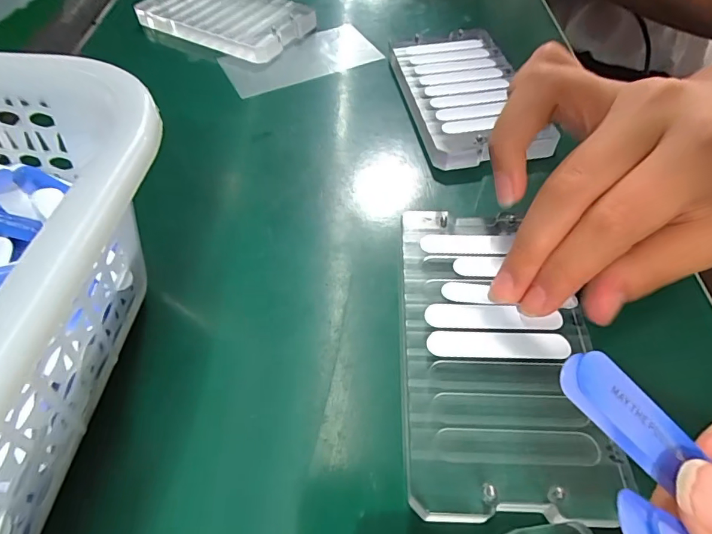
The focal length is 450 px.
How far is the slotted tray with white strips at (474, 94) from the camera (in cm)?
26.6
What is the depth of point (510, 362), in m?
0.167
